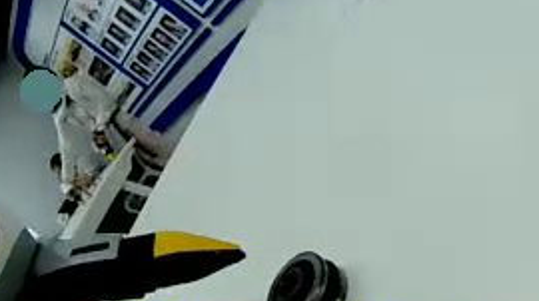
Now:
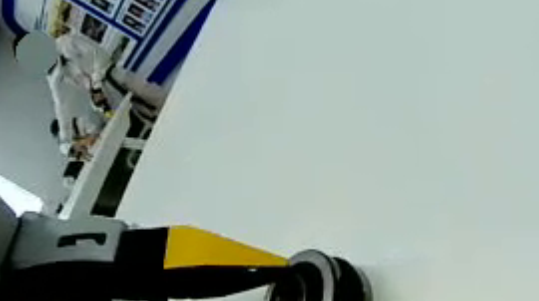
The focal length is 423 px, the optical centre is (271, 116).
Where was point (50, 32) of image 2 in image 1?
[58, 70]
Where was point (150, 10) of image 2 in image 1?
[158, 60]
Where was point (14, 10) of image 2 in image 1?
[25, 44]
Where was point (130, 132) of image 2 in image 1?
[131, 176]
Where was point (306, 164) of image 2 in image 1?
[305, 200]
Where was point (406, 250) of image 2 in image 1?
[373, 253]
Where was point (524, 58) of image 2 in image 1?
[463, 127]
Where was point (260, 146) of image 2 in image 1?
[268, 188]
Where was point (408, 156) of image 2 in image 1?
[380, 193]
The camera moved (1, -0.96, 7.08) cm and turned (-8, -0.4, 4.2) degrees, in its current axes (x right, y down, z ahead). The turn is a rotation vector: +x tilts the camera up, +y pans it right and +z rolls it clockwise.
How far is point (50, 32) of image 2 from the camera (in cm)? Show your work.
Same point in image 1: (58, 70)
Lens distortion: too large to triangulate
Depth by eye ≈ 385.4 cm
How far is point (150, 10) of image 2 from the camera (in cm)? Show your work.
Same point in image 1: (158, 60)
Lens distortion: too large to triangulate
Depth by eye ≈ 329.0 cm
